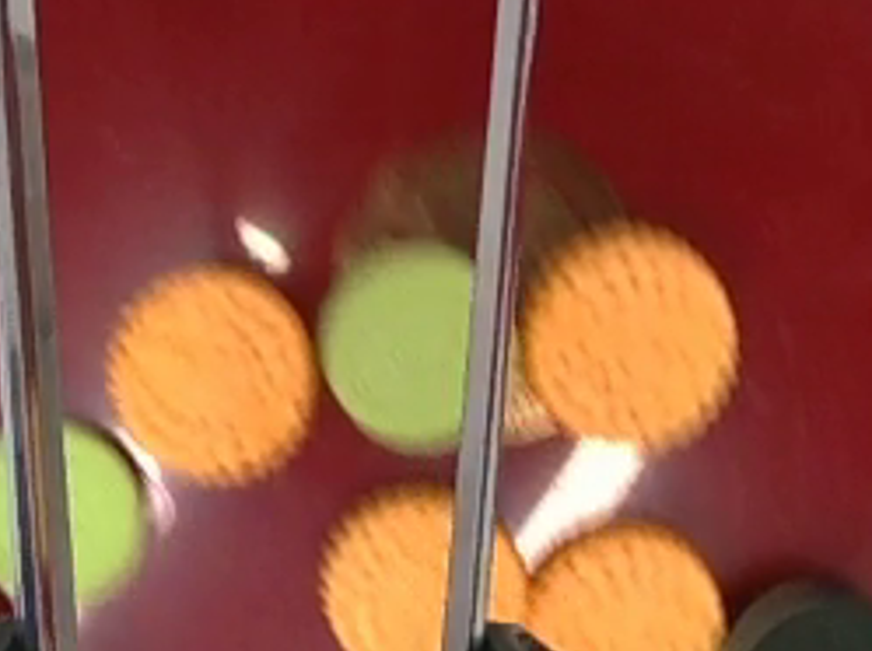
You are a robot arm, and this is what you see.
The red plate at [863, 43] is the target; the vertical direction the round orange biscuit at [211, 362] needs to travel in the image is up.
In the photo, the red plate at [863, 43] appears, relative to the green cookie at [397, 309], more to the right.
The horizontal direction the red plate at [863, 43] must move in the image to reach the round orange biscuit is left.
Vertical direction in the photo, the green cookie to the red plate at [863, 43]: up.
